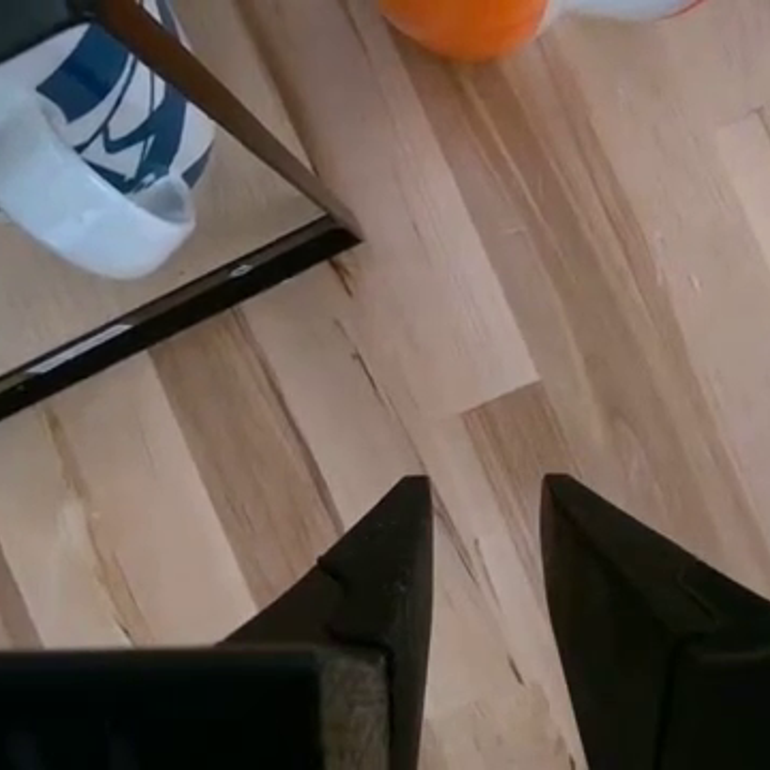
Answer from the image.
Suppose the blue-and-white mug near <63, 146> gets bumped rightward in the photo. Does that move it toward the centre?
Yes.

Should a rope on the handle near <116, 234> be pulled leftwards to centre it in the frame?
No.

